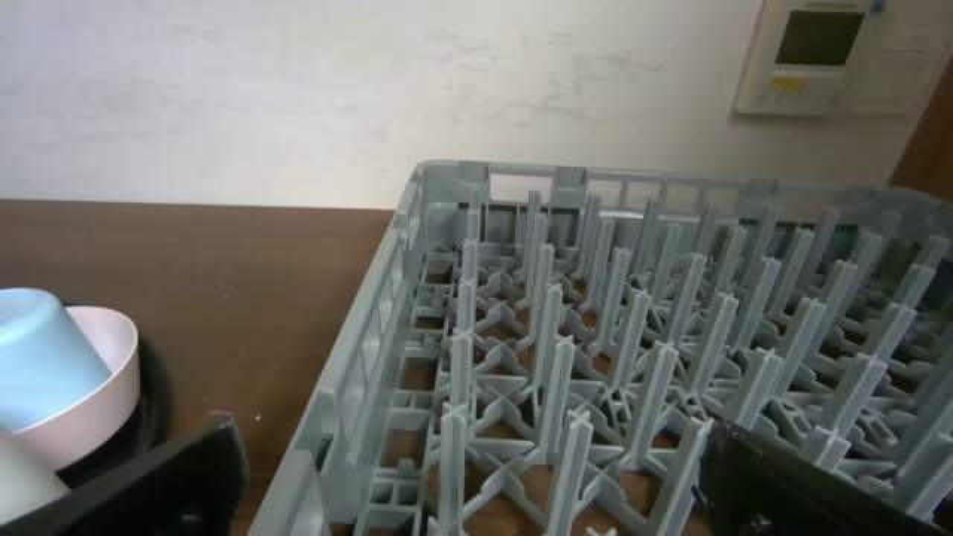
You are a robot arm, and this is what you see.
Is a small leftward camera yaw a good way to centre the light blue cup?
Answer: Yes
If you kept only the pixel columns with index below width / 2, would the light blue cup still be visible?
Answer: Yes
